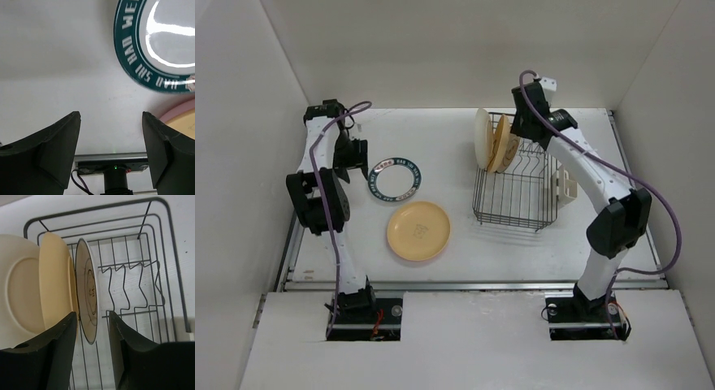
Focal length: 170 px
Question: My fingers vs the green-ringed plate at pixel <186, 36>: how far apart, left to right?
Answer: Right 78 millimeters.

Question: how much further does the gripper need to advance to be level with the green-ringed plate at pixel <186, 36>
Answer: Approximately 78 millimeters.

